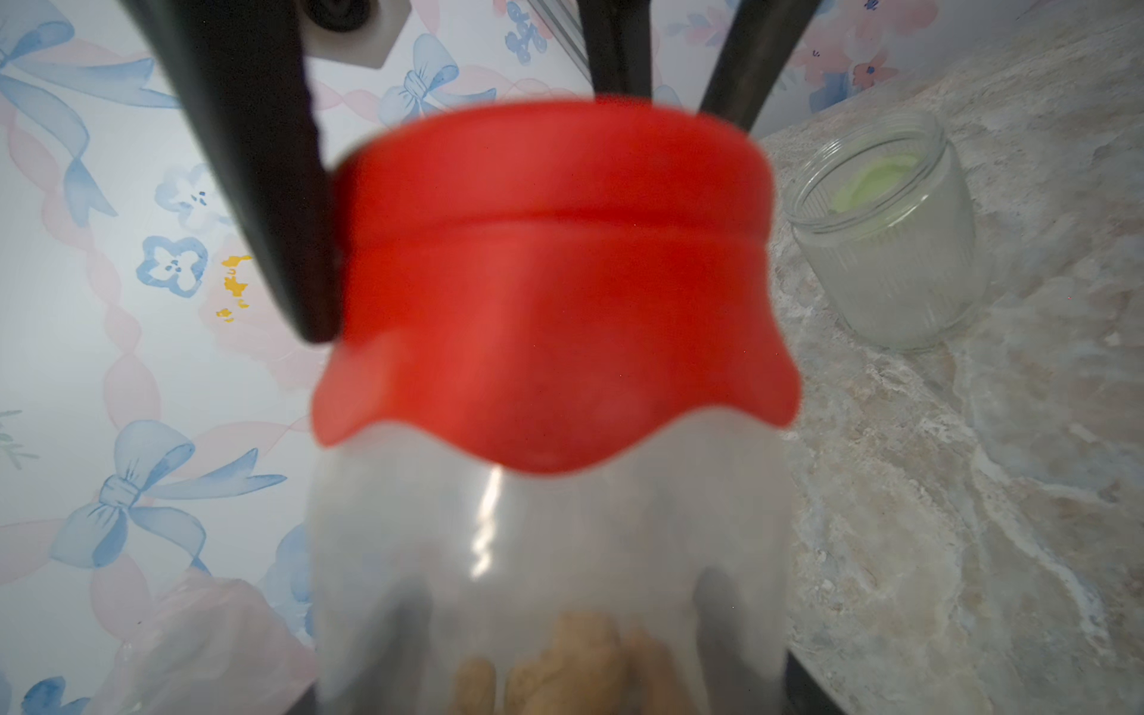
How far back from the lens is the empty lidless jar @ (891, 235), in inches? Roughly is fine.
Approximately 8 in
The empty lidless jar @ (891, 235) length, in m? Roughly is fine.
Approximately 0.14 m
